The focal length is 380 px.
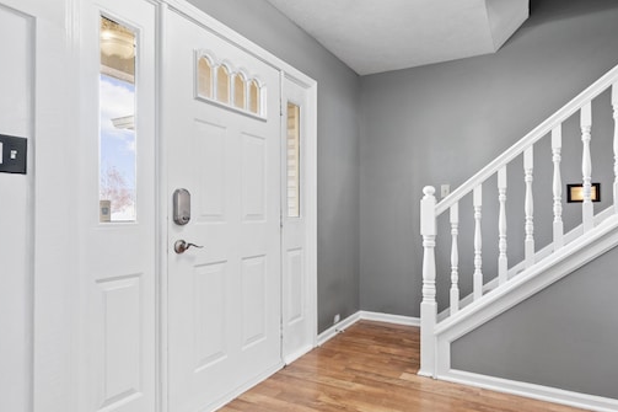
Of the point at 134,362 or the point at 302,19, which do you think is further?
the point at 302,19

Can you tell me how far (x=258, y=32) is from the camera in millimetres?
2497

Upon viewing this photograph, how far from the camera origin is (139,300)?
5.91 feet

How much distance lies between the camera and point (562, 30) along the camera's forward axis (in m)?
3.05

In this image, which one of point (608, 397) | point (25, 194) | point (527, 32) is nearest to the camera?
point (25, 194)

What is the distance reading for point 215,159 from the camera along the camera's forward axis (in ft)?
7.18

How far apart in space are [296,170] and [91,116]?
1571 millimetres

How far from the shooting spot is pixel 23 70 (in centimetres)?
134

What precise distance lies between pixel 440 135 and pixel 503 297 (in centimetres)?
181

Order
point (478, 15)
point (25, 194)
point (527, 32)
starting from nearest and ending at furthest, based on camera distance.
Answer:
point (25, 194)
point (478, 15)
point (527, 32)

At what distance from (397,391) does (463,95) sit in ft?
8.62

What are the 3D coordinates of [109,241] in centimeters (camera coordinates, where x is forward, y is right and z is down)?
(168, -84, 15)

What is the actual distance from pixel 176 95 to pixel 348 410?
1914mm

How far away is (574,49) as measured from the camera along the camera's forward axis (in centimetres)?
301

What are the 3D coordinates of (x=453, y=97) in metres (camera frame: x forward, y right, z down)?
(3.50, 1.38, -1.03)

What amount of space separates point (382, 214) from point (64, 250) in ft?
9.56

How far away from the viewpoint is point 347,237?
3698 millimetres

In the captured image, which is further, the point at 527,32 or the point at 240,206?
the point at 527,32

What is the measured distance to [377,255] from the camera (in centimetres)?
388

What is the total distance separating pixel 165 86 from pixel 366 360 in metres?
2.25

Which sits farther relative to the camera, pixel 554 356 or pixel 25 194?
pixel 554 356

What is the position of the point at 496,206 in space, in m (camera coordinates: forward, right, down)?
(3.26, 1.68, 0.00)

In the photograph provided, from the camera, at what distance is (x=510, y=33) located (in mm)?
3175
